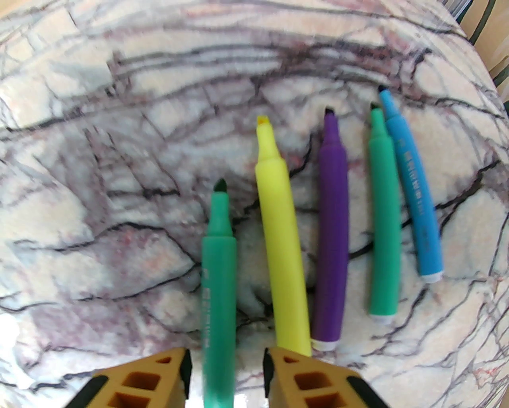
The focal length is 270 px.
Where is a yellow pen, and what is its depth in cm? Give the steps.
Location: (272, 179)
Edge pixels: (264, 238), (298, 234)
Size in pixels = sqrt((298 - 264)^2 + (238 - 234)^2) = 34 px
Real size: about 1.5 cm
Distance from the camera = focal length * real size / size in pixels = 270 * 1.5 / 34 = 11.9 cm
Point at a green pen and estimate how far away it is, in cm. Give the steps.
Location: (218, 244)
Edge pixels: (201, 293), (235, 293)
Size in pixels = 235 - 201 = 34 px
Real size: about 1.4 cm
Distance from the camera = focal length * real size / size in pixels = 270 * 1.4 / 34 = 11.1 cm
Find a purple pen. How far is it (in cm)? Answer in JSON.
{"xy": [333, 166], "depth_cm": 11.9}
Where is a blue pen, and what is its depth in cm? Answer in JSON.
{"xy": [412, 175], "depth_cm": 12.0}
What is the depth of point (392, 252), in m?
0.110
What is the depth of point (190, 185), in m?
0.129
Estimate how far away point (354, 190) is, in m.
0.130
